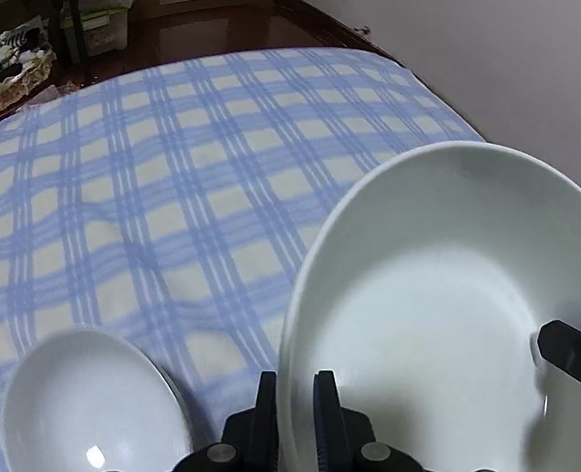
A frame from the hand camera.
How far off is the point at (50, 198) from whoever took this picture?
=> Approx. 26.1 cm.
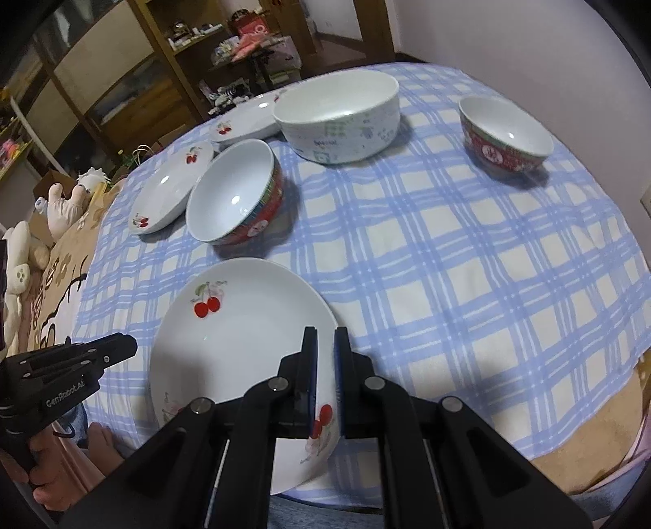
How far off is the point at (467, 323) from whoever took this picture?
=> Approx. 15.4 cm.
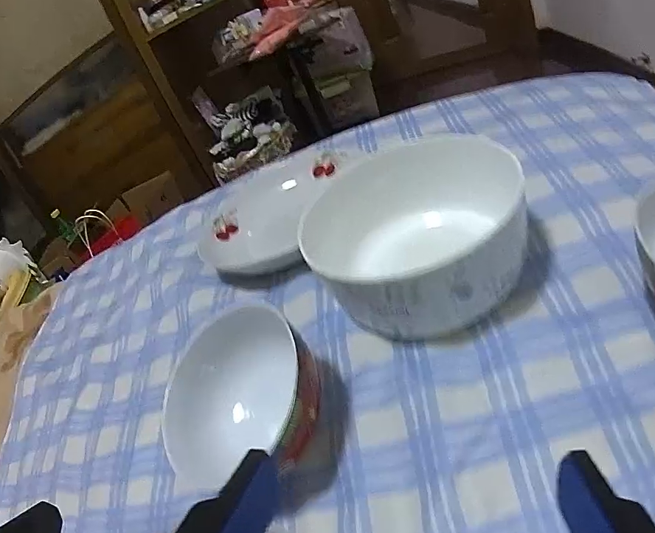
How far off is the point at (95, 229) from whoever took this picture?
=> Approx. 119.7 cm.
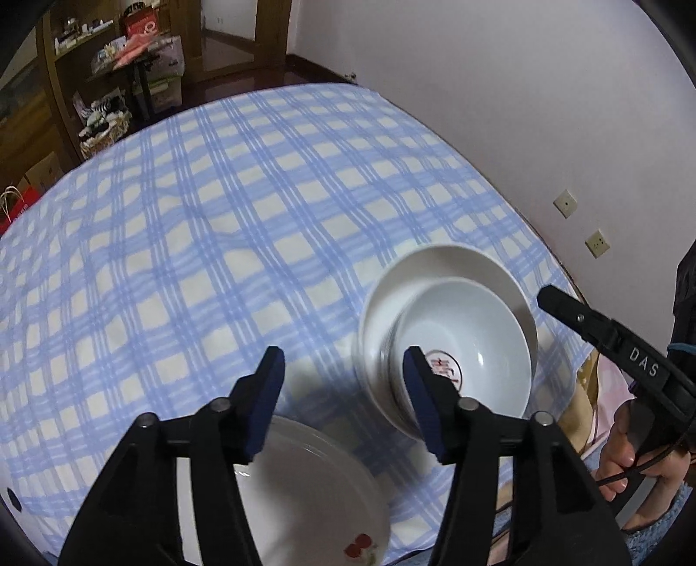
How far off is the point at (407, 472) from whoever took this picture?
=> Approx. 17.4 cm.
